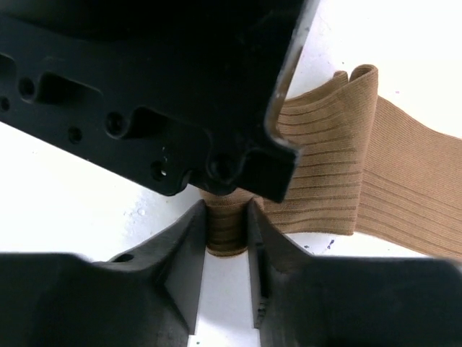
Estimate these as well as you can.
> How far forward must the end effector still travel before its fingertips draw level with the tan-brown fabric sock located at <379, 175>?
(1) 4.9 centimetres
(2) 2.9 centimetres
2
> How far apart sideways are the gripper tips and the tan-brown fabric sock located at <379, 175>, and in what direction?
(1) 9.3 centimetres to the left
(2) 9.3 centimetres to the right
2
